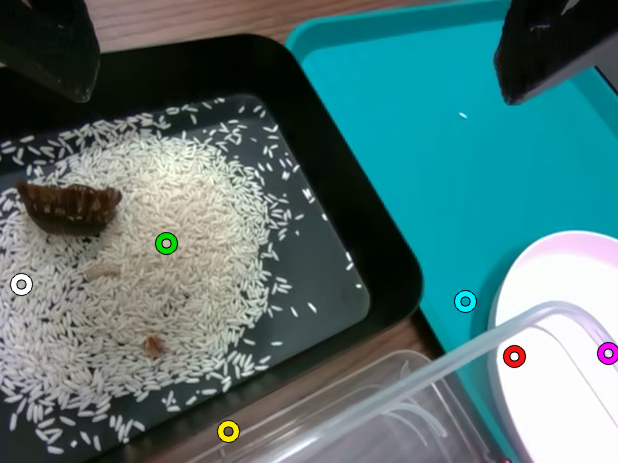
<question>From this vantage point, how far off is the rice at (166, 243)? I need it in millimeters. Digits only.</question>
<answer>216</answer>
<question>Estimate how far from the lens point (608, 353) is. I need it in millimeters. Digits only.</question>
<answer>270</answer>
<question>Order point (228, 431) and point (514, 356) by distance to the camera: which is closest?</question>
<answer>point (228, 431)</answer>
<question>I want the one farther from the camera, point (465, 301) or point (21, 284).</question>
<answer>point (465, 301)</answer>
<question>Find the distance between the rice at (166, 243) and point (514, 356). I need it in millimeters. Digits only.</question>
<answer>209</answer>
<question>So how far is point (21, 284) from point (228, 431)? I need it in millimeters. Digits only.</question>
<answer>118</answer>
